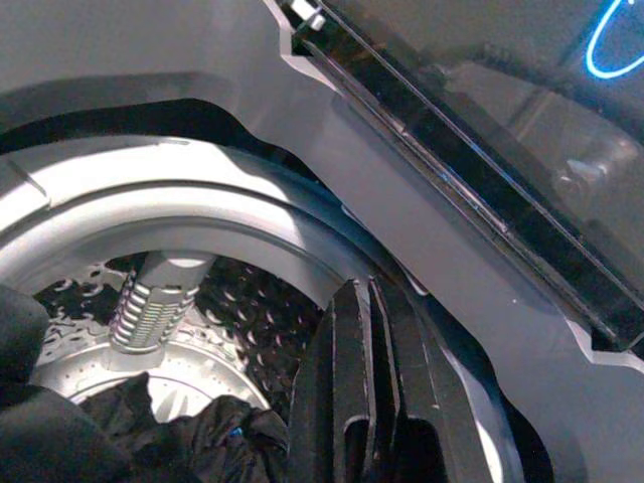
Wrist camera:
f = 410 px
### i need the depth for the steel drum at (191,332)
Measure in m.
0.597

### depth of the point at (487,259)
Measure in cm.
25.6

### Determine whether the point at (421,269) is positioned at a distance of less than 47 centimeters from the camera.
Yes.

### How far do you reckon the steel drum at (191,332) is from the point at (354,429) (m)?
0.576

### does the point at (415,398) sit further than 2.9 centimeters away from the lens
Yes.

